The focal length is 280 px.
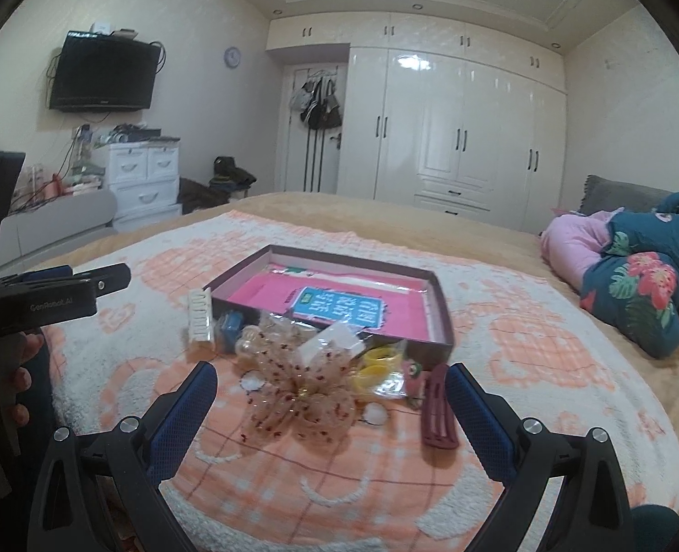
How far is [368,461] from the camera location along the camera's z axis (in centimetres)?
17.1

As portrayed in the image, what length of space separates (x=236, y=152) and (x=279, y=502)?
303.0 centimetres

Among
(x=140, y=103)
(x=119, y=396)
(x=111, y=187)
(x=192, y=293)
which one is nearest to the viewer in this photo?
(x=119, y=396)

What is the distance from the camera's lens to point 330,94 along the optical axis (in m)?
2.907

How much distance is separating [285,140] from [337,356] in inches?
143.47

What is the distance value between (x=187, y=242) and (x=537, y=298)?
810 millimetres

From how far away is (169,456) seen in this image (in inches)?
2.26

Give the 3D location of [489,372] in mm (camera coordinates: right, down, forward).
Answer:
(174, 109, 278)

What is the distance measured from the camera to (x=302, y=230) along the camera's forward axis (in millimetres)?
780

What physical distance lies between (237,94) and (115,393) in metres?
3.003

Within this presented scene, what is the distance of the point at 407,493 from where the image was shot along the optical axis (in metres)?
0.145

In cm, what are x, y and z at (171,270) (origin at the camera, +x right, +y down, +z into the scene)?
(-30.3, -1.2, 44.3)

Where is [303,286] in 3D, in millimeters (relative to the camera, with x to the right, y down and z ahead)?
(-57, 16, 448)

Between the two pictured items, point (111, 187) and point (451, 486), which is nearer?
point (451, 486)

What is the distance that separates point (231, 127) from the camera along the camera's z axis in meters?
2.394

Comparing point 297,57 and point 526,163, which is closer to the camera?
point 526,163

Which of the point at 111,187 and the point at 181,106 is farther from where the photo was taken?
the point at 181,106

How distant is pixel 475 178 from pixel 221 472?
9.614 feet

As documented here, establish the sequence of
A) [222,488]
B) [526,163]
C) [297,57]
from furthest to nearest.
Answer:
1. [297,57]
2. [526,163]
3. [222,488]

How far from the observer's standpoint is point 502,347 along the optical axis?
0.329 metres

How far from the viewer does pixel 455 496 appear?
0.139 meters

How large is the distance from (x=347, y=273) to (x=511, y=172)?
8.874 ft

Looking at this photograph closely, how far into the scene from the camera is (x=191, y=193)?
1.654 metres
